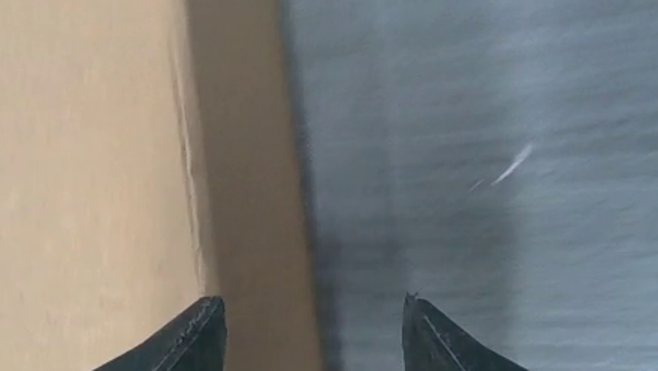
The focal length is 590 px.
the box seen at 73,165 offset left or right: left by 0.07m
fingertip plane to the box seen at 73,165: 0.04m
